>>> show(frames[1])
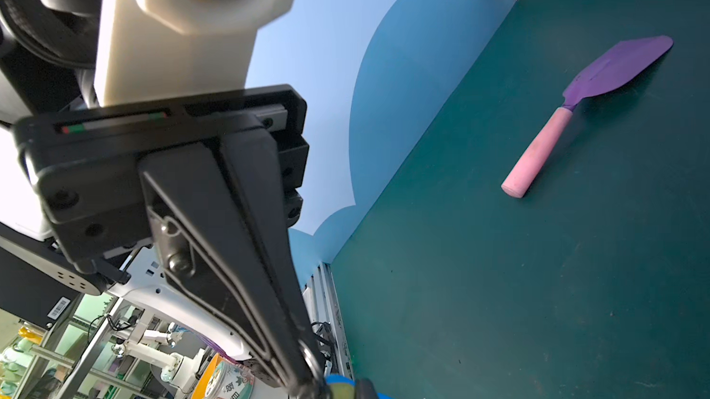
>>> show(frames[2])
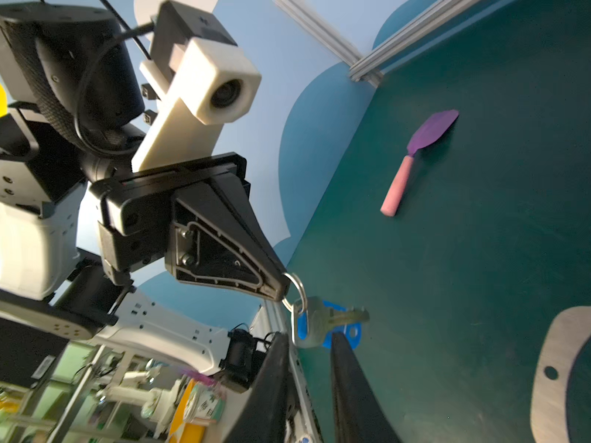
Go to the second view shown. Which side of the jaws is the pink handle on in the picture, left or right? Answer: right
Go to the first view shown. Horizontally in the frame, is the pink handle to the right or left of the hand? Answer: right
